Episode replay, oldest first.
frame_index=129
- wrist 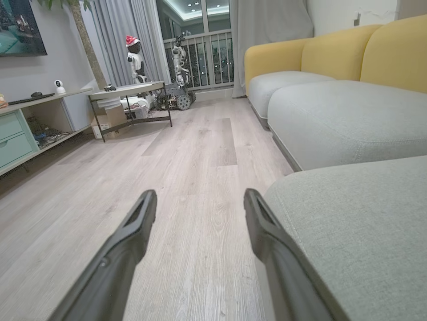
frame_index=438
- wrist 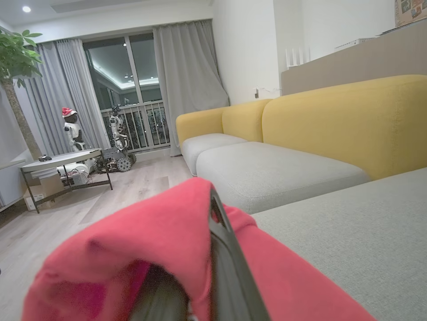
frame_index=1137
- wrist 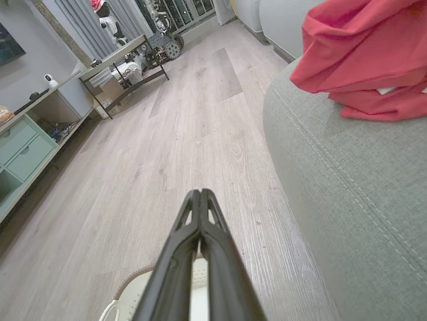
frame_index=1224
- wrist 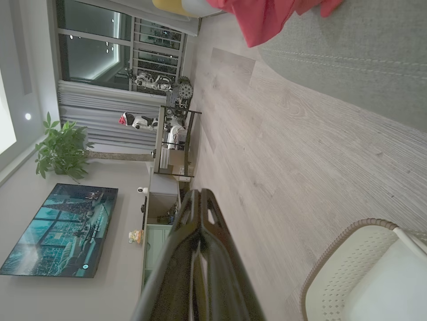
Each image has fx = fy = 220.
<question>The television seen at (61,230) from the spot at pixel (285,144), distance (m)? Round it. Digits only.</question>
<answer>2.3</answer>
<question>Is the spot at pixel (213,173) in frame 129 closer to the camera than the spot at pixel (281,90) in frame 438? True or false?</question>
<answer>True</answer>
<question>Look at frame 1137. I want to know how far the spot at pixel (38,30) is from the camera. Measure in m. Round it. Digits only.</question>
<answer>2.3</answer>
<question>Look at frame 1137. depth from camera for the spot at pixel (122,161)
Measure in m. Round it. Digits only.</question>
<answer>1.3</answer>
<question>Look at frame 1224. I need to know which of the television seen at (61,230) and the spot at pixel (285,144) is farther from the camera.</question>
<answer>television seen at (61,230)</answer>
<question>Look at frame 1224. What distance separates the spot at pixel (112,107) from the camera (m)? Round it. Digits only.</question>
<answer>3.5</answer>
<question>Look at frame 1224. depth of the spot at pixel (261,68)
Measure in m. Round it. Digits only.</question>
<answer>1.1</answer>
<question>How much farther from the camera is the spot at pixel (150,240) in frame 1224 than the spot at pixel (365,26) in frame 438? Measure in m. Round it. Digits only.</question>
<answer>0.3</answer>
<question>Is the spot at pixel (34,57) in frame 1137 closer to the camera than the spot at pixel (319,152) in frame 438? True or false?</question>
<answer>False</answer>
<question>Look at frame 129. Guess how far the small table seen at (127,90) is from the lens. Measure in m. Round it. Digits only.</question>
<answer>2.1</answer>
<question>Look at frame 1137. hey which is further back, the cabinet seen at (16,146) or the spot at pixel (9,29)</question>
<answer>spot at pixel (9,29)</answer>
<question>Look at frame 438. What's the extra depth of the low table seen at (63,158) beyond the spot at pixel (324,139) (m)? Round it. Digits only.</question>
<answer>0.9</answer>
